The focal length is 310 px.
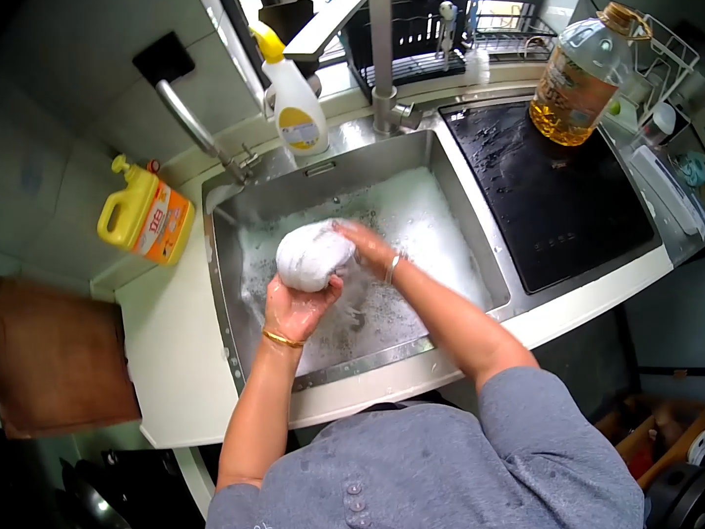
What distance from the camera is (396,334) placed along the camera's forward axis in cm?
65.6

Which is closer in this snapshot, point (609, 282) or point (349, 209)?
point (609, 282)

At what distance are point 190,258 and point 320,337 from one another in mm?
340

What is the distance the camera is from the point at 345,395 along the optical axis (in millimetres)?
479

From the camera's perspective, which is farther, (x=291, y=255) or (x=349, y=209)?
(x=349, y=209)

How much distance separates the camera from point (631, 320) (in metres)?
1.05

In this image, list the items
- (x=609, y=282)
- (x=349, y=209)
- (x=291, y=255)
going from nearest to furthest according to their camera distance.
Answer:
(x=291, y=255) → (x=609, y=282) → (x=349, y=209)

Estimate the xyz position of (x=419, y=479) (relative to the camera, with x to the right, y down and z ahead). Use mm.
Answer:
(47, 167, 189)

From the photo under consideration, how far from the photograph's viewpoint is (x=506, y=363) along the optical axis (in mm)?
292

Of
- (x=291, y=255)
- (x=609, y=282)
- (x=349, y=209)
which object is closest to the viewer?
(x=291, y=255)

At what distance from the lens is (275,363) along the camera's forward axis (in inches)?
14.67

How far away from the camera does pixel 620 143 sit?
1.659 feet

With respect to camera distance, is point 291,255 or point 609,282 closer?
point 291,255

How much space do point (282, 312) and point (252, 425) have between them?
0.512 feet

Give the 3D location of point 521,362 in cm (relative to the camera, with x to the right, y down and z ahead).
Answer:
(18.6, 11.0, 28.8)

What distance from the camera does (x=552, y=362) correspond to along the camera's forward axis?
111.9 centimetres

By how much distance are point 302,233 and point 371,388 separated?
0.902 feet

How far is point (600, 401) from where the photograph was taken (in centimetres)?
94.6

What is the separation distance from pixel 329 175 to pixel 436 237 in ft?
0.94

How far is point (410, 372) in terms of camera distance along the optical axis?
1.562ft

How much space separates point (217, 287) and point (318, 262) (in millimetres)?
290

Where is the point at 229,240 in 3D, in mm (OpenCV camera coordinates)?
(-287, -58, 662)

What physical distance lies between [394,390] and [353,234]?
267 millimetres
